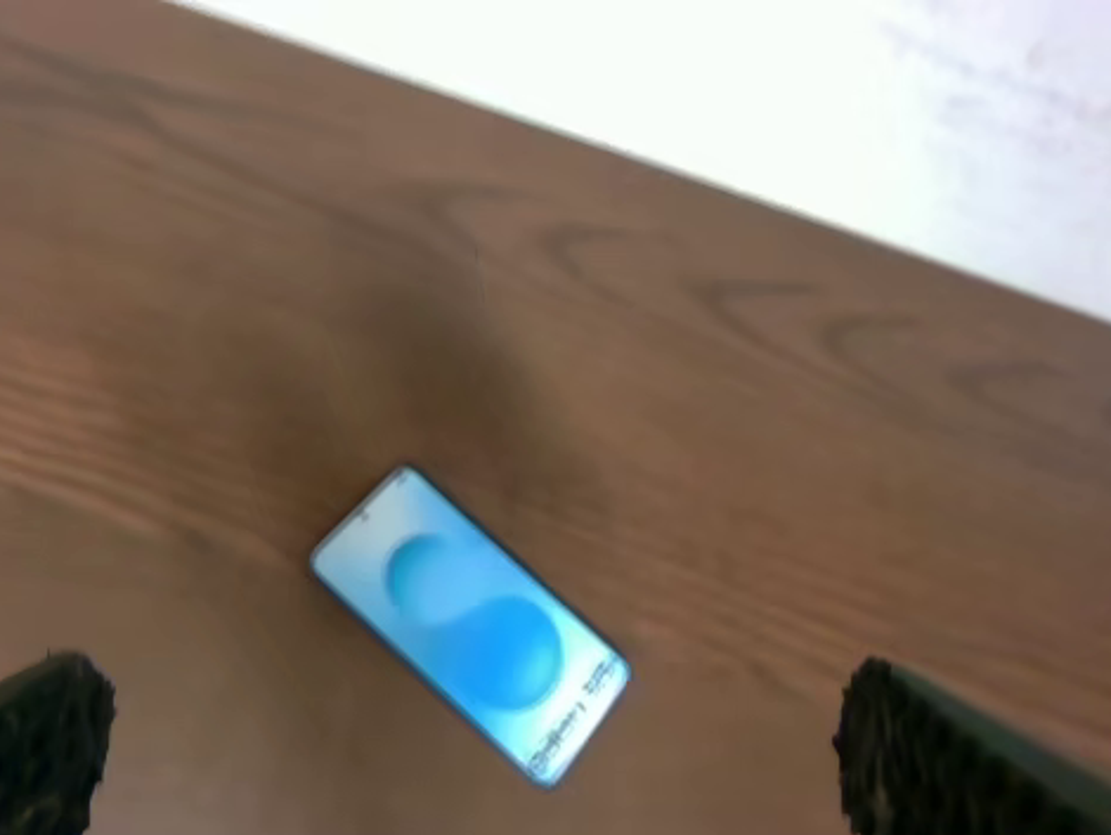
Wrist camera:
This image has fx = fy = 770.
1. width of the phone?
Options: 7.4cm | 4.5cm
7.4cm
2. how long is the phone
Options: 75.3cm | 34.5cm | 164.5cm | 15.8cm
15.8cm
